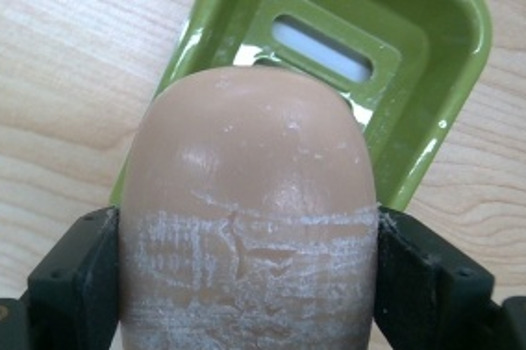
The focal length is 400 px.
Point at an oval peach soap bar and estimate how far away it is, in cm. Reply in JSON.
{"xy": [249, 212], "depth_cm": 7.5}
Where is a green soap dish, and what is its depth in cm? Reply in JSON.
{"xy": [395, 50], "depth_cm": 14.8}
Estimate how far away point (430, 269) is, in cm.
7.2
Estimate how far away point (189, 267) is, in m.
0.077
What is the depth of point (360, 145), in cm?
8.4
